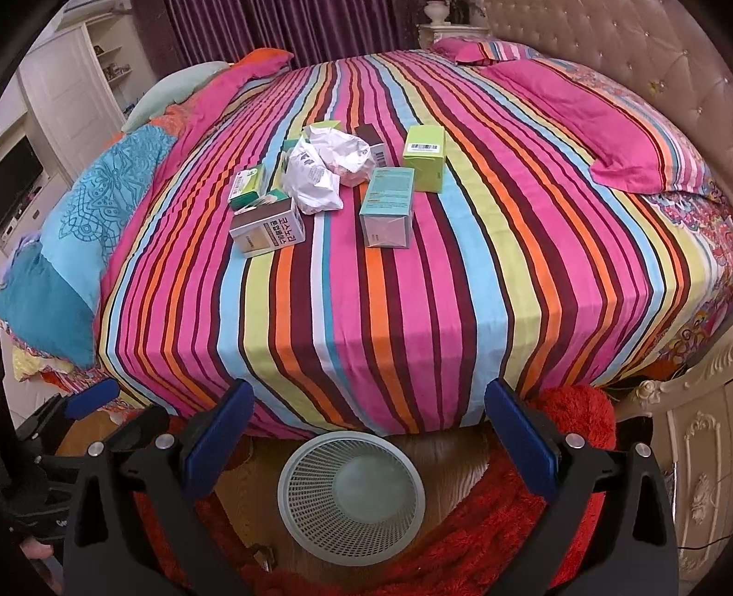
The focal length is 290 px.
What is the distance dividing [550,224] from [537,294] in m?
0.104

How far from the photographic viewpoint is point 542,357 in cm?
26.5

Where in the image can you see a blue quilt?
(73, 229)

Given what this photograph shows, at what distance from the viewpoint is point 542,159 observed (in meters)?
0.350

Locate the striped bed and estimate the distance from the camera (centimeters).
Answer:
[412,298], 26.4 centimeters

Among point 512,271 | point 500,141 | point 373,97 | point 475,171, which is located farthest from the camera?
point 373,97

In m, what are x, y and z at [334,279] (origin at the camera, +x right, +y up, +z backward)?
(-0.032, 0.019, -0.286)

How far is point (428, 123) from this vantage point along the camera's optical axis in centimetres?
45.5

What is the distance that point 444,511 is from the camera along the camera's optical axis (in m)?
0.508

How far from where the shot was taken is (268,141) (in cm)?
52.7

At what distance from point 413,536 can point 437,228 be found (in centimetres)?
45.6

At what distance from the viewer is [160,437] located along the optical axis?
0.062 meters

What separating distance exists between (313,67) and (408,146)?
1368 millimetres

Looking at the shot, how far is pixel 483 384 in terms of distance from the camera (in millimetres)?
299

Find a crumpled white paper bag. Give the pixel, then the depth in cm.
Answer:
(322, 171), 30.7 cm

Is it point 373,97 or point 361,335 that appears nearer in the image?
point 361,335

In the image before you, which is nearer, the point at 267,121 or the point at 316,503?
the point at 316,503

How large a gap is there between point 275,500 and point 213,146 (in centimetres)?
94.7

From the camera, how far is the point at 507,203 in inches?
12.07

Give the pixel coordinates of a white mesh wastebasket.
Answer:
(352, 491)

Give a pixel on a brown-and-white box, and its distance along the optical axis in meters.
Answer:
(265, 229), 0.298 meters

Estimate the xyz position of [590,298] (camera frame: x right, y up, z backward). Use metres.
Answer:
(0.233, 0.000, -0.229)

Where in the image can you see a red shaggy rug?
[458,552]
